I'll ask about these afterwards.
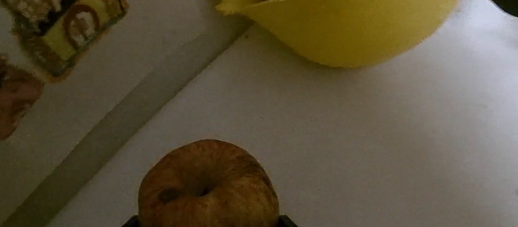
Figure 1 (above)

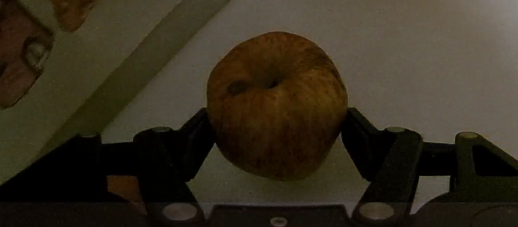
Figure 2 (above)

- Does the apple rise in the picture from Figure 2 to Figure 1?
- No.
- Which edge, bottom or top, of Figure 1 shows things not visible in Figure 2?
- Top.
